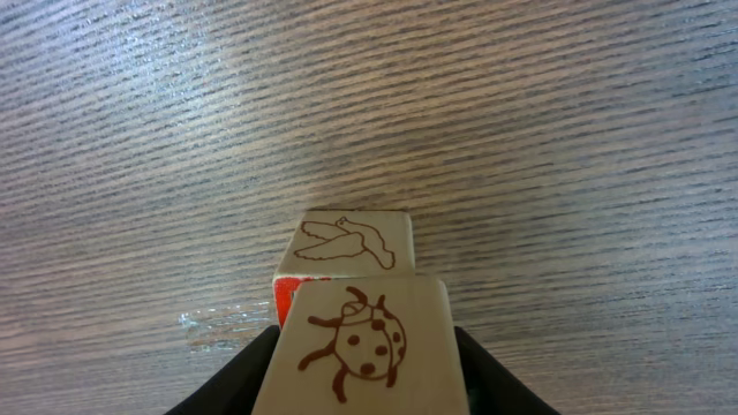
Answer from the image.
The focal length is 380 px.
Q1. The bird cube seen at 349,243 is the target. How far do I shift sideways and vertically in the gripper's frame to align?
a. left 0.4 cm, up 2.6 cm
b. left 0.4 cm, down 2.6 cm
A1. a. left 0.4 cm, up 2.6 cm

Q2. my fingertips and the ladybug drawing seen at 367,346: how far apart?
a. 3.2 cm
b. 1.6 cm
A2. a. 3.2 cm

